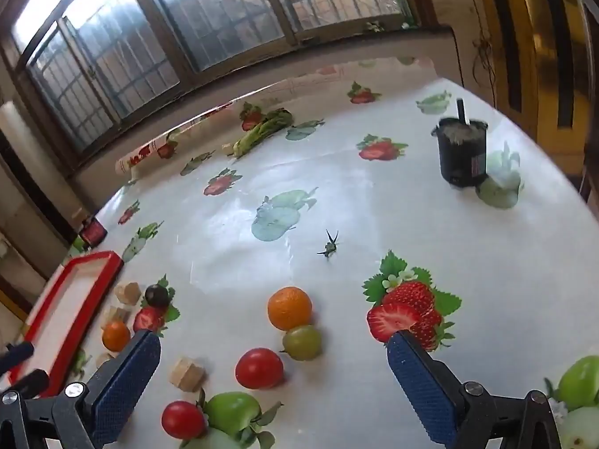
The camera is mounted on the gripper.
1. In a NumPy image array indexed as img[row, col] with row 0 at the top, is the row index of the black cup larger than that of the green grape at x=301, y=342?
no
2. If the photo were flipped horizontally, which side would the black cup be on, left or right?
left
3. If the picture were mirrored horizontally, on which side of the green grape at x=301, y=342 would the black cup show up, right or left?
left
